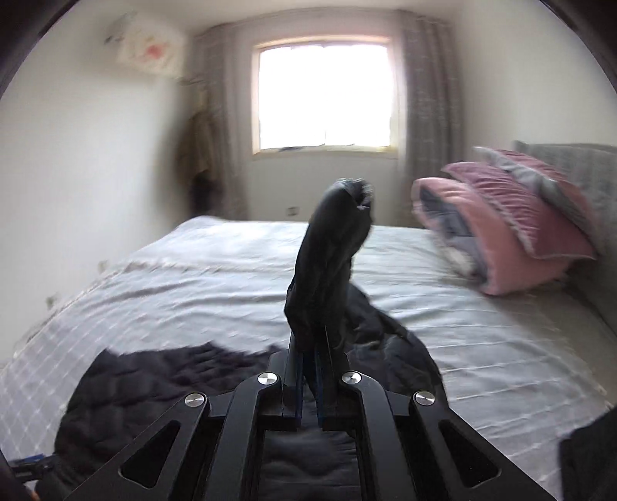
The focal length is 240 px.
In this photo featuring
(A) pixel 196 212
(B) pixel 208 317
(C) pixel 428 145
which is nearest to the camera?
(B) pixel 208 317

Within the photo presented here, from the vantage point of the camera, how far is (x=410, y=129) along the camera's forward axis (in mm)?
1783

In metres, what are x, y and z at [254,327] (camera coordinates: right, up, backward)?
(-0.126, -0.126, -0.511)

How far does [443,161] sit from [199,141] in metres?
2.28

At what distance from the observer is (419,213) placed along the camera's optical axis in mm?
1013

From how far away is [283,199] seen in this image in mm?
2366

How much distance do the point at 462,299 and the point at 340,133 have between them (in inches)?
82.93

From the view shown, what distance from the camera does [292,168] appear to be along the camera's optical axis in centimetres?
222.5

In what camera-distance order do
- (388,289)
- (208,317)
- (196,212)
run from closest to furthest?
(208,317)
(388,289)
(196,212)

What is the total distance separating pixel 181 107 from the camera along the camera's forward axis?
1692 millimetres

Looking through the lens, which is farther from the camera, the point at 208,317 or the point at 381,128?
the point at 381,128

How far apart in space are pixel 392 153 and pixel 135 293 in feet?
7.58

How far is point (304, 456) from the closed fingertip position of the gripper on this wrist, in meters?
0.22

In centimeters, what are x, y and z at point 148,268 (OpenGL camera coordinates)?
(-64.6, 1.1, -79.0)

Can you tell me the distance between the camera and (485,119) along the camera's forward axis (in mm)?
1256

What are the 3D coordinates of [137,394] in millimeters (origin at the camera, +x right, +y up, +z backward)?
(-291, -207, -281)

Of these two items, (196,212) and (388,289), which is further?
(196,212)

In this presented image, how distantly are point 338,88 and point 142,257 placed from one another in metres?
2.28

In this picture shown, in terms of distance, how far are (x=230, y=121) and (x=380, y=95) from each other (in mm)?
1525

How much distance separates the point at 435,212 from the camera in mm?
897

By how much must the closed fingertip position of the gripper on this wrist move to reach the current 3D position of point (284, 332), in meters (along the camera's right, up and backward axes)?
(-0.059, -0.095, -0.367)

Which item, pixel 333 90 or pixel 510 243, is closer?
pixel 510 243

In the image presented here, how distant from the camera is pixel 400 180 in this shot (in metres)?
2.04

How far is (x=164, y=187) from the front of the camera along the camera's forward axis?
1.79 m

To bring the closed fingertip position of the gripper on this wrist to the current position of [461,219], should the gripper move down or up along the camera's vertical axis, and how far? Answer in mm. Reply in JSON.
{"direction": "up", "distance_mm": 220}

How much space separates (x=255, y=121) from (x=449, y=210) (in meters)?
2.11

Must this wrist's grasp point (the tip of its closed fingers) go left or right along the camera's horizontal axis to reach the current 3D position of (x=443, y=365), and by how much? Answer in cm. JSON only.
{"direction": "right", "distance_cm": 25.4}
